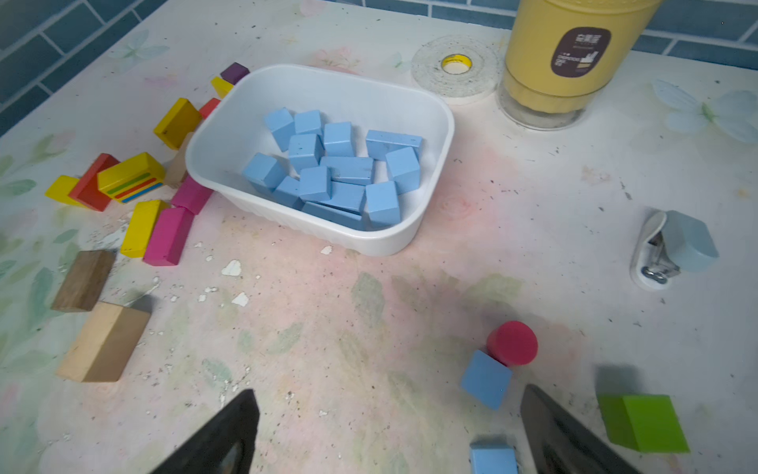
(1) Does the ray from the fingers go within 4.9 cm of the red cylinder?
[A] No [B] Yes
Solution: A
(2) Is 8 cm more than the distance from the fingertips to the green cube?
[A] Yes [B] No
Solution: B
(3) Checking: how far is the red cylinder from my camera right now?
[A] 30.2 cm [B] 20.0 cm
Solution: B
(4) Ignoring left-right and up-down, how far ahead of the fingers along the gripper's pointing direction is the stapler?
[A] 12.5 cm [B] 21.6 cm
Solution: A
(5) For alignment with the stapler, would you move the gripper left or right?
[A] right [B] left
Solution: A
